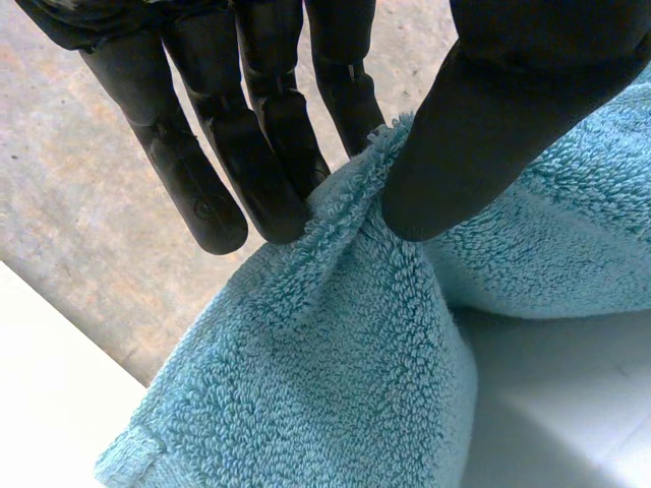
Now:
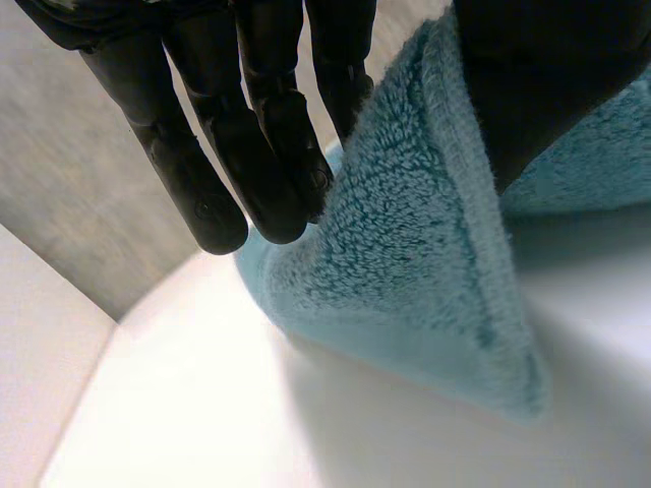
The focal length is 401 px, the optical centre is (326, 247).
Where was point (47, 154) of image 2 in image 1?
[129, 284]
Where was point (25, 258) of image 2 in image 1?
[112, 370]
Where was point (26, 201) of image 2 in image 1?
[113, 322]
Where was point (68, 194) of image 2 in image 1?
[144, 314]
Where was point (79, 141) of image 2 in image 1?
[153, 272]
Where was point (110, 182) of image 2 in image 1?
[176, 302]
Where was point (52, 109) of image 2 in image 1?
[134, 250]
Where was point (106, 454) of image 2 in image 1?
out of view
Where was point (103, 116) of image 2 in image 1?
[171, 251]
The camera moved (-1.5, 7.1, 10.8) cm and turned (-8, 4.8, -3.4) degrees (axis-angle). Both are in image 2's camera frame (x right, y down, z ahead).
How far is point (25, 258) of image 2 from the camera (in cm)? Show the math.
In image 1: (112, 370)
Lens distortion: small
With the camera's turn undone = (112, 370) rotated by (8, -4.8, 3.4) degrees = (69, 301)
Parallax in x = 69 - 25 = 44 px
Pixels from centre = 69 - 326 = -257 px
Depth = (focal length * move right - pixels from centre * move ahead) / parallax = (401 * (-1.5) - (-257) * 10.8) / 44 = (-601.5 - (-2775.6)) / 44 = 2174.1 / 44 = 49.4 cm
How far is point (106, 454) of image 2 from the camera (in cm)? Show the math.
In image 1: out of view, so can't triangulate
Depth ≈ 25.9 cm
